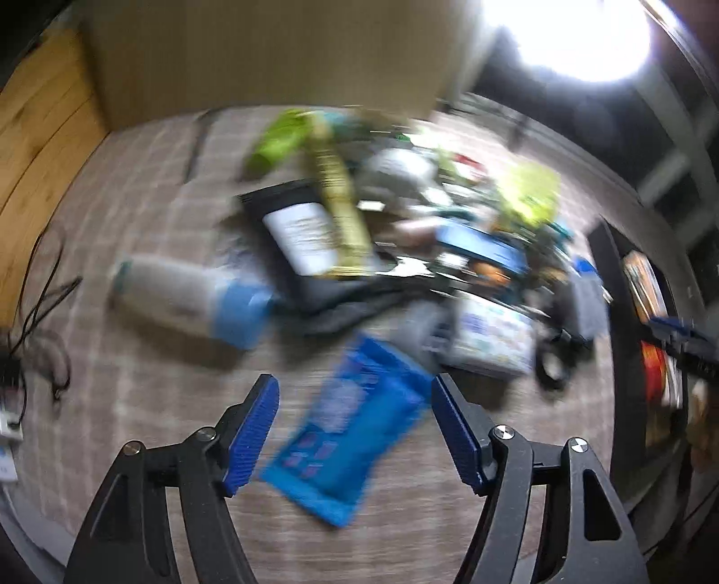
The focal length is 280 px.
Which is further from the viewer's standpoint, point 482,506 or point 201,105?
point 201,105

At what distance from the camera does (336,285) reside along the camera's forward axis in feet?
0.618

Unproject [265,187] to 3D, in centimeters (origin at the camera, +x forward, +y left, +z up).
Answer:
(21.8, 7.9, 10.2)

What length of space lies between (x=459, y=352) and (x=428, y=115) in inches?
13.90

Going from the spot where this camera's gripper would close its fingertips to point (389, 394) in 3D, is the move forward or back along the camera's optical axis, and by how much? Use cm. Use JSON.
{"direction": "forward", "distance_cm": 4.5}

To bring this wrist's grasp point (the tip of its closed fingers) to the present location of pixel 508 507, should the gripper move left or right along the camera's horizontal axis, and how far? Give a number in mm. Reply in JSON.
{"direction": "right", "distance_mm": 35}

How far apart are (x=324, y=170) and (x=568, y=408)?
1.090 feet

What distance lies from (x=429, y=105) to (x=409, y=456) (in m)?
0.428

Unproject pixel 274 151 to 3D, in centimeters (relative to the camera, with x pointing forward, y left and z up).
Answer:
(23.1, 7.9, 14.8)

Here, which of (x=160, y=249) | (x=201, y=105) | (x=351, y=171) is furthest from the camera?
(x=201, y=105)

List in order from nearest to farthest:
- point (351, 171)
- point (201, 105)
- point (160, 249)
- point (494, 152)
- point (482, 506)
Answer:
point (482, 506) < point (160, 249) < point (351, 171) < point (201, 105) < point (494, 152)

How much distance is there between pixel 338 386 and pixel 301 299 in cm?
6.3

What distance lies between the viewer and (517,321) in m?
0.188

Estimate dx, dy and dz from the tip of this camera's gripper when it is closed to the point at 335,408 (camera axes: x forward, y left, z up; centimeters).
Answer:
(3.8, 1.3, -3.2)

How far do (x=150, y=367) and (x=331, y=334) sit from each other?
0.141m

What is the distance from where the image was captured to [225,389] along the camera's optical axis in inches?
6.49

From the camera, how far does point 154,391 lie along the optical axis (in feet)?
0.503

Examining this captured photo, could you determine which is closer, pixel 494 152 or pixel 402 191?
pixel 402 191

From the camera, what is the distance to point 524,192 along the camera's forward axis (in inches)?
8.26

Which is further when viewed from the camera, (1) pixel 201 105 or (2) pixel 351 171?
(1) pixel 201 105

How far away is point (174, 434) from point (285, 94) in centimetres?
40.9

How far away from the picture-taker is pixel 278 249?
0.195 meters

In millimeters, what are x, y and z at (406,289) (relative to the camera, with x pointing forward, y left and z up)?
(213, -39, 11)

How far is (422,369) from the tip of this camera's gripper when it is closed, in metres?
0.074

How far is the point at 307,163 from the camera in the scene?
0.259m

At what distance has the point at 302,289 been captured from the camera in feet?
0.605

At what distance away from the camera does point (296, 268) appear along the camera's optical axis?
188 millimetres
